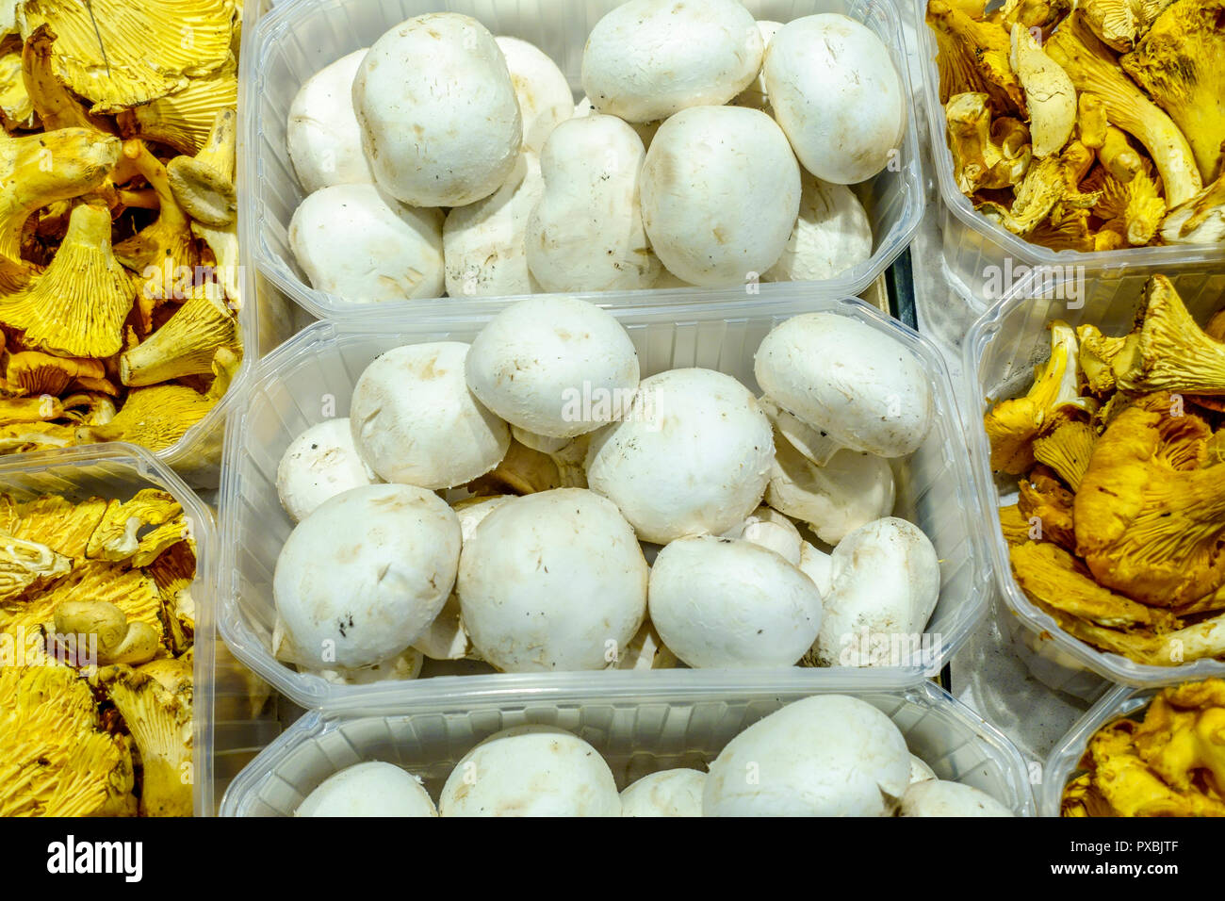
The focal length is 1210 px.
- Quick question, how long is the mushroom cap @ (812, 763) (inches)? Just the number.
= 1.8
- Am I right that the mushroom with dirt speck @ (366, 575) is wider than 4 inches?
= No
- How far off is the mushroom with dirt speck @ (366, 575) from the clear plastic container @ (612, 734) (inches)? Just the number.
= 3.0
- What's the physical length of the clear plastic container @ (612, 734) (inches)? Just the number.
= 7.5
